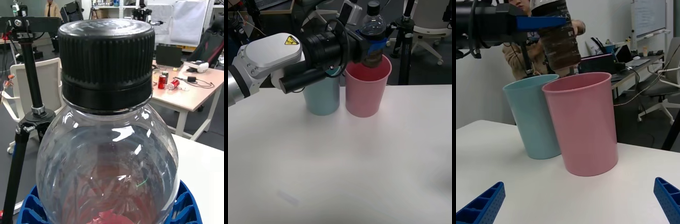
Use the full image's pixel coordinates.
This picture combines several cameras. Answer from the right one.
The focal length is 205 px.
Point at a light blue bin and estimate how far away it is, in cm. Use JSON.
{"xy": [533, 116], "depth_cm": 53.0}
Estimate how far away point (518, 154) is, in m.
0.637
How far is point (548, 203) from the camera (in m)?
0.425
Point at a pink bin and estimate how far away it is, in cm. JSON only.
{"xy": [583, 123], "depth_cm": 42.8}
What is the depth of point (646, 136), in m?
2.173
